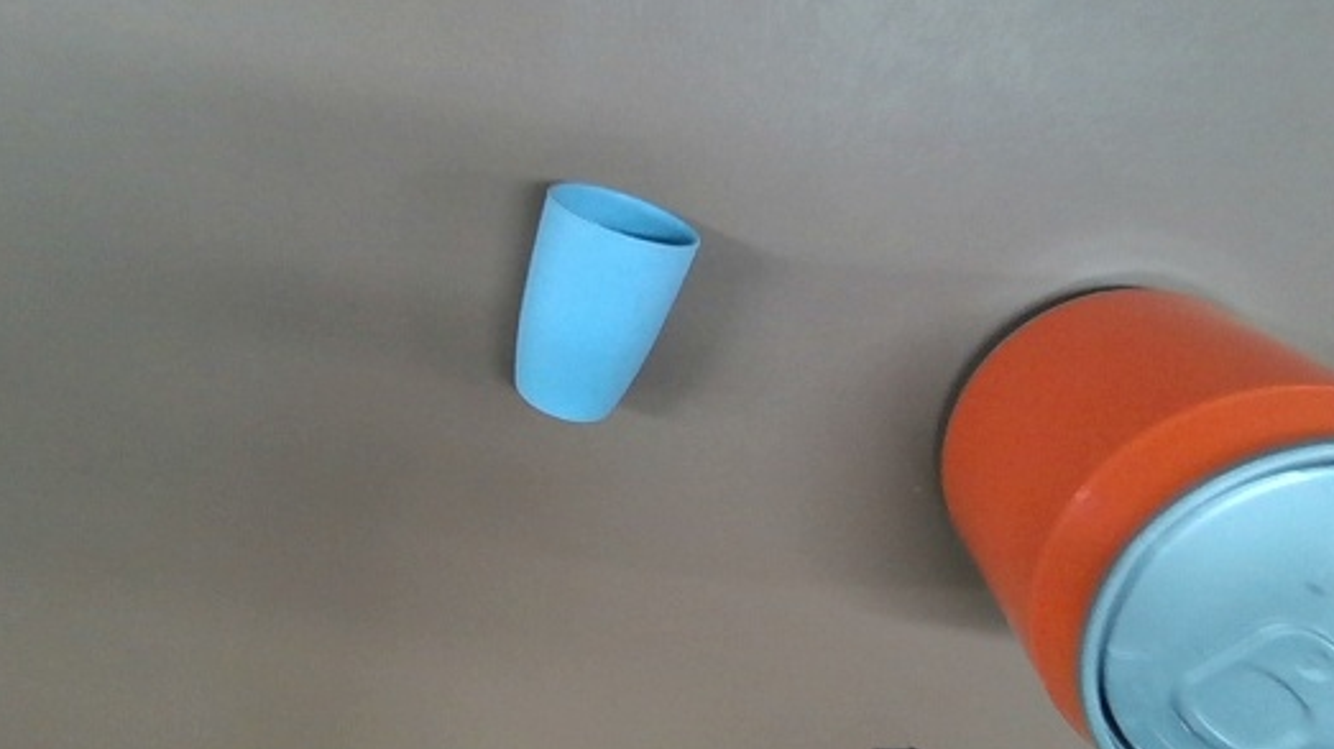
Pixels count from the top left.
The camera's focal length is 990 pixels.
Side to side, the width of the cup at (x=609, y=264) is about 7 centimeters.
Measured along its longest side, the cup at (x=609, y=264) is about 12 centimeters.
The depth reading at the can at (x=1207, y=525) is 34 centimeters.
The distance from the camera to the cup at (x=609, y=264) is 45 centimeters.
